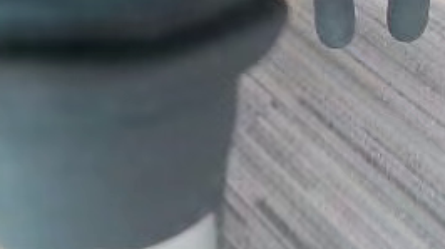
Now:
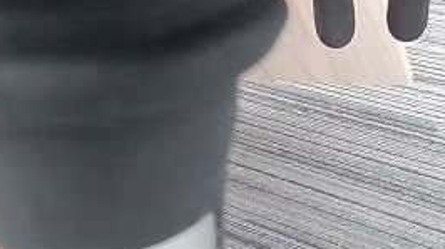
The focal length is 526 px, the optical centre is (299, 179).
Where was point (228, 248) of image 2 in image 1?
[331, 152]
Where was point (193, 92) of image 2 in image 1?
on the gripper
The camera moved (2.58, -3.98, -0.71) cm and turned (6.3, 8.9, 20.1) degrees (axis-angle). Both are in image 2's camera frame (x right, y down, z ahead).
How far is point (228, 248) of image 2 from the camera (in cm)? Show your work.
Match in image 1: (331, 152)
Lens distortion: small
With the camera's turn undone = (331, 152) rotated by (-6.3, -8.9, -20.1) degrees = (250, 214)
Parallax in y = 214 - 248 = -34 px
Pixels from centre = 214 - 179 = 35 px
Depth = (focal length × move down - pixels from centre × move ahead) / parallax = (526 × (-3.98) - 35 × (-0.71)) / (-34) = (-2093.48 - (-24.85)) / (-34) = -2068.63 / (-34) = 60.8 cm
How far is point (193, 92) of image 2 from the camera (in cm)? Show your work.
Match in image 1: it moves with the camera, so can't triangulate
Estimated depth ≈ 5.7 cm
